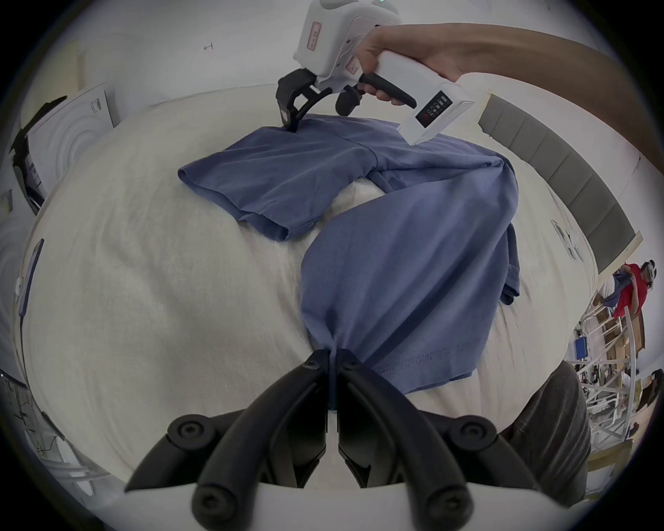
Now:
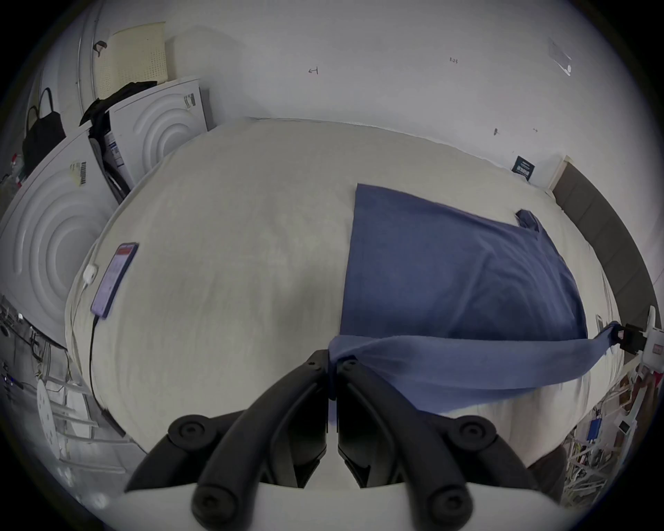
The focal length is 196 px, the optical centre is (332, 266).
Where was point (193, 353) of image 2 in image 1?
[57, 301]
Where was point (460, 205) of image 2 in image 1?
hidden
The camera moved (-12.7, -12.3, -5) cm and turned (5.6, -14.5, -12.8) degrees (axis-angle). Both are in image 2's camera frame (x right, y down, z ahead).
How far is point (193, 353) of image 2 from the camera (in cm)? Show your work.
In image 1: (57, 301)
Lens distortion: too large to triangulate
Depth by eye: about 18.2 cm
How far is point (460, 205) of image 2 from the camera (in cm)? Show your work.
In image 1: hidden, so can't triangulate
Depth by eye: about 37.8 cm
